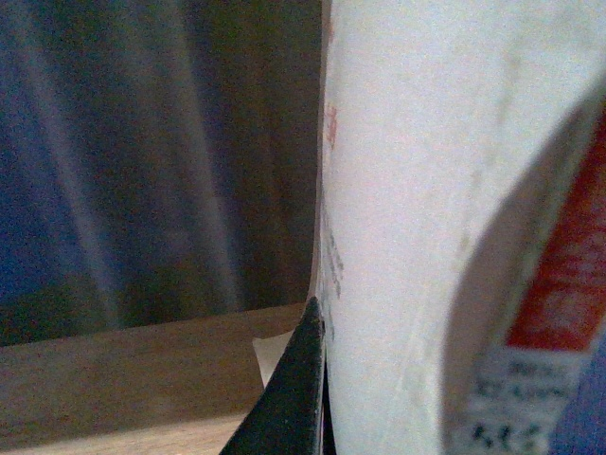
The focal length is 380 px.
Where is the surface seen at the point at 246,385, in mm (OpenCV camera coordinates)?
(-38, 103, 255)

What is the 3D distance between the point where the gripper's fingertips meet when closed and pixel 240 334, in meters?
0.236

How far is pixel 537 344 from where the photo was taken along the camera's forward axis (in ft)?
0.225

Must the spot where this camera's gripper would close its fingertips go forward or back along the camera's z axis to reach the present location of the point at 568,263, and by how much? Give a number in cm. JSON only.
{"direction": "back", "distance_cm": 3.7}

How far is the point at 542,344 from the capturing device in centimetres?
6.9

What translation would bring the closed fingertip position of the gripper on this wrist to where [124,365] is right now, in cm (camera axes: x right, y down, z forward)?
(-14.9, 8.3, 19.4)

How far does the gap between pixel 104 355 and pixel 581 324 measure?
340mm

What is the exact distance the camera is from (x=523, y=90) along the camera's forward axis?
60 millimetres

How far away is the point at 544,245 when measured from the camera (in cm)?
6.4

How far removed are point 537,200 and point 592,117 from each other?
1.4 centimetres

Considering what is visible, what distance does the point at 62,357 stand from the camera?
1.057 ft

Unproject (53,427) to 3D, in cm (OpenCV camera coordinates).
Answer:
(-16.0, 12.5, 24.1)

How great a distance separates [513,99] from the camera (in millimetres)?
61

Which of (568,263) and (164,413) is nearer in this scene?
(568,263)

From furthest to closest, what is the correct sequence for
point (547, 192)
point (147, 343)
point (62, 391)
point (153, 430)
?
point (147, 343)
point (62, 391)
point (153, 430)
point (547, 192)

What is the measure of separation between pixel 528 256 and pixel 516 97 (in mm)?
27

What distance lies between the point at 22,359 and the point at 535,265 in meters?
0.405

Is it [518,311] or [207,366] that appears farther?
[207,366]

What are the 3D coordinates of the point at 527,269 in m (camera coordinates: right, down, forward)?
(0.039, 0.006, 0.066)

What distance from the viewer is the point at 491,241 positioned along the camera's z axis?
0.214 ft

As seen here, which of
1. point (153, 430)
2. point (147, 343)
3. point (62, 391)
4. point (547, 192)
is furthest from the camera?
point (147, 343)

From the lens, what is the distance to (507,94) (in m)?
0.061

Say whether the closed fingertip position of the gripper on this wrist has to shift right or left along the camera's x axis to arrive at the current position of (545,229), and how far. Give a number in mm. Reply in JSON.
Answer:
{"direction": "right", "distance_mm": 32}

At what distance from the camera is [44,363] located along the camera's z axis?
1.040 ft

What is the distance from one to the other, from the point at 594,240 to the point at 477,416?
38 mm

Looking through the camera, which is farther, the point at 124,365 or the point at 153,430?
the point at 124,365

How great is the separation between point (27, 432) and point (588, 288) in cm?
30.8
